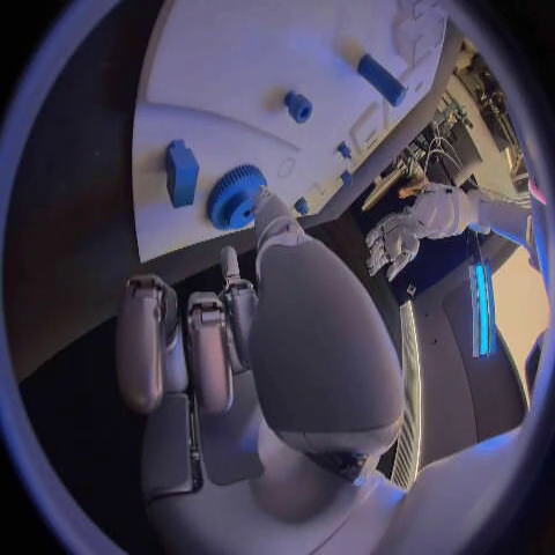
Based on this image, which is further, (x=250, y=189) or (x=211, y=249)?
(x=211, y=249)

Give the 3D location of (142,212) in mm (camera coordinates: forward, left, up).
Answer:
(83, 91, 37)

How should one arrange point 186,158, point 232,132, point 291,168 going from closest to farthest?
point 186,158 → point 232,132 → point 291,168

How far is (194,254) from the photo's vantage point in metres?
0.189

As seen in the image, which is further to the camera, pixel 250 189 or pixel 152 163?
pixel 250 189

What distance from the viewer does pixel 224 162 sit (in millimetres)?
102

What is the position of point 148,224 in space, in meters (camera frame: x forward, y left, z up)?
(0.095, 0.096, 0.033)

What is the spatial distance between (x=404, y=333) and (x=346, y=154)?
8.090ft

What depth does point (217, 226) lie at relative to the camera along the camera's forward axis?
137 mm

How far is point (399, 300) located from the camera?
2.158 metres

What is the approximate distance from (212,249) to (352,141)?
0.247 m

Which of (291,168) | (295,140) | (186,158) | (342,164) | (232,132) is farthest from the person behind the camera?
(342,164)

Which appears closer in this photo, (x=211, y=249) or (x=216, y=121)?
(x=216, y=121)

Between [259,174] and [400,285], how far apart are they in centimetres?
294.2

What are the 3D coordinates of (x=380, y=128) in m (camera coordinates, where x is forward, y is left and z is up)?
(0.187, -0.190, 0.210)

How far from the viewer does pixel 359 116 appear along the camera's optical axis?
14.1 centimetres

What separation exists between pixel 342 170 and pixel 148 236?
0.318m

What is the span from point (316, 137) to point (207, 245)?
167 mm

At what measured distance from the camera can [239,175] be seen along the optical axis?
0.114 meters

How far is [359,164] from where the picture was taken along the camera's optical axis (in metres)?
0.287

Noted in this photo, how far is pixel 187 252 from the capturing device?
17.3 cm

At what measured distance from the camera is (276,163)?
142 mm

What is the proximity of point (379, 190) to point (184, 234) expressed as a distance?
1.715m
